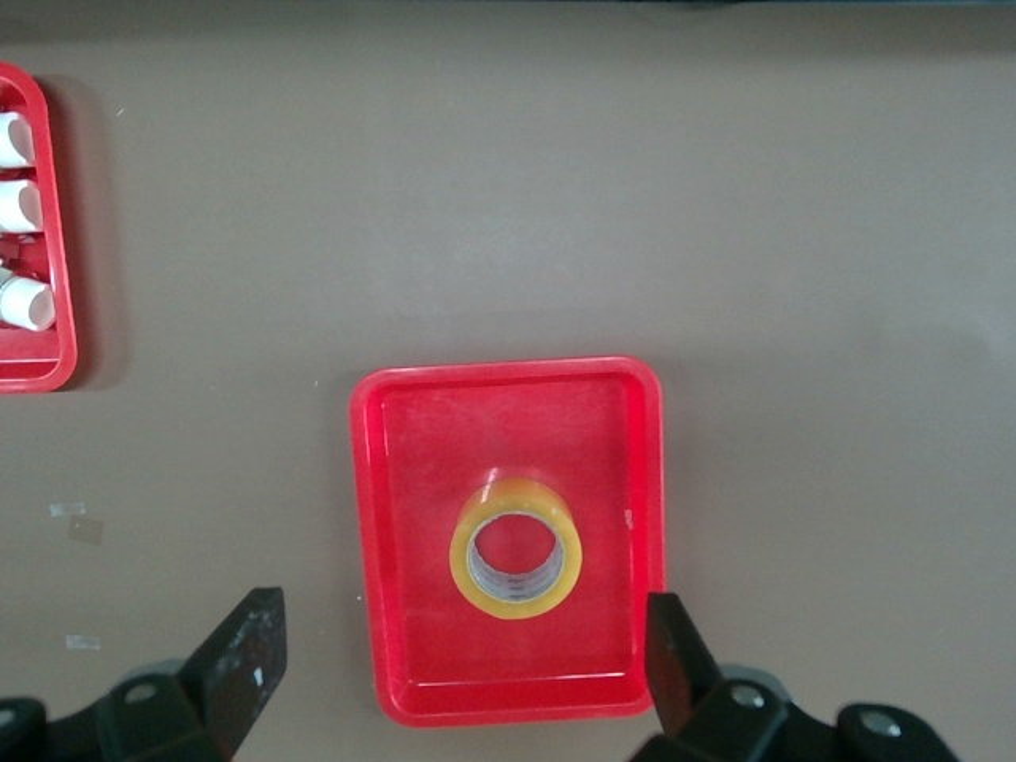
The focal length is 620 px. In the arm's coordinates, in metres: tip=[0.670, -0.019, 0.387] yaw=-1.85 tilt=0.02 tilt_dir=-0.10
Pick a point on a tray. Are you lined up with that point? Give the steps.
Tray: pixel (399, 477)
Where the gripper would land: (497, 406)
Error right in the image ~ -0.091 m
Error up in the image ~ -0.064 m
Image right, in the arm's axes = (cos(yaw), sin(yaw)) = (cos(-1.85), sin(-1.85)) = (-0.276, -0.961)
Image up, in the arm's axes = (-sin(yaw), cos(yaw)) = (0.961, -0.276)
Move = error right * image right + error up * image up = -0.091 * (-0.276, -0.961) + (-0.064) * (0.961, -0.276) = (-0.036, 0.105) m
New position = tip + move = (0.670, -0.019) + (-0.036, 0.105) = (0.634, 0.086) m
Distance to move = sqrt((-0.036)**2 + 0.105**2) = 0.111 m
Lined up (within 0.02 m)? 0.111 >= 0.02, so no
